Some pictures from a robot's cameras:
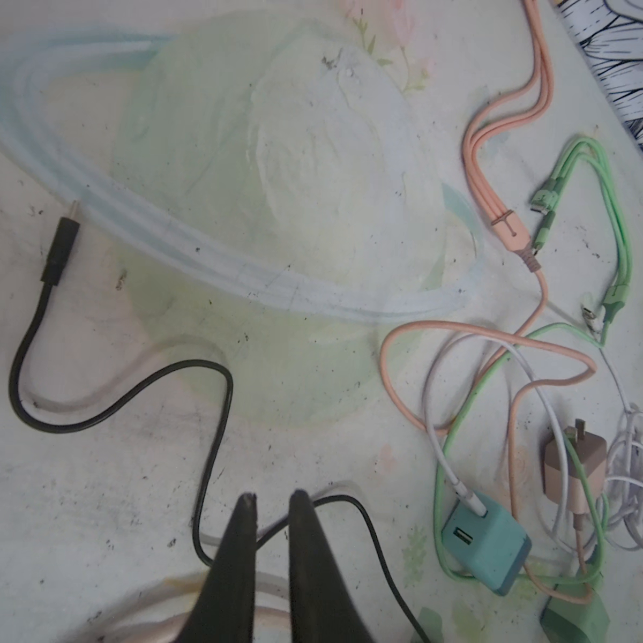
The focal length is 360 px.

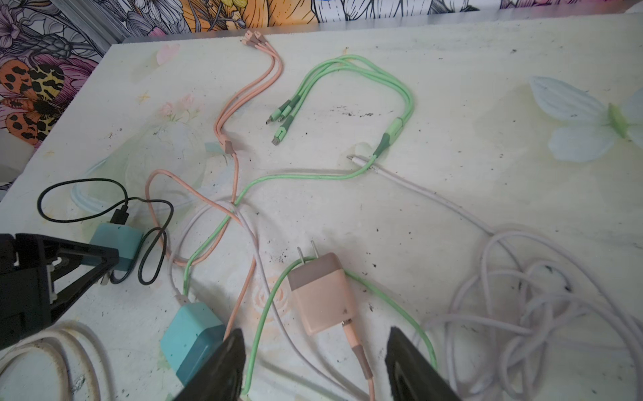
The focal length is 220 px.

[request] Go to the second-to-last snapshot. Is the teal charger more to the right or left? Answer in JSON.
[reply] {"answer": "right"}
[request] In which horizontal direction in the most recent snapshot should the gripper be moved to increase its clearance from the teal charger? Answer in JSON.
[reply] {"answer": "right"}
